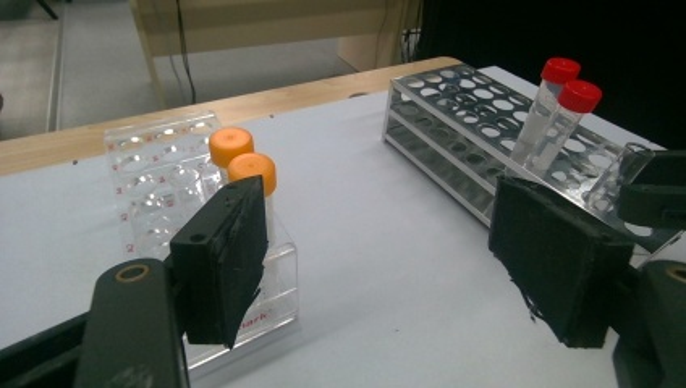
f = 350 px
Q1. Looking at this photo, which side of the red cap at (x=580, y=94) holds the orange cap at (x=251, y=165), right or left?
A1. Left

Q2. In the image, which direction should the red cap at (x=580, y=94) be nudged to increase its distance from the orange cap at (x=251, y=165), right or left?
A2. Right

